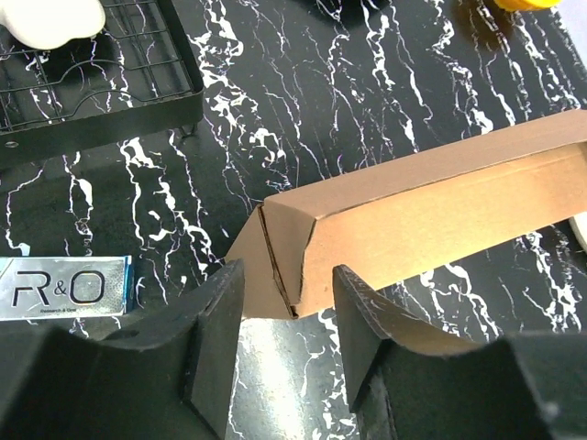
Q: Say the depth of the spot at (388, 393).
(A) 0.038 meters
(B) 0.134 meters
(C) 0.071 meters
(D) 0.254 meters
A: (C)
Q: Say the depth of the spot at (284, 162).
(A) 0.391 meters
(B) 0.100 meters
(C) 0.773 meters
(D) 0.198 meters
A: (A)
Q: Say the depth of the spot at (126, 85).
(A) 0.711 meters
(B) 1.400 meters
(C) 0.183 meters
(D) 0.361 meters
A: (D)
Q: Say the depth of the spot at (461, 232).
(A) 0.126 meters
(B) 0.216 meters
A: (B)
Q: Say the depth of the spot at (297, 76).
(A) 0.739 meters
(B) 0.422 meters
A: (B)
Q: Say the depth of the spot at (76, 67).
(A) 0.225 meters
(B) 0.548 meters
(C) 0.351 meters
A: (C)
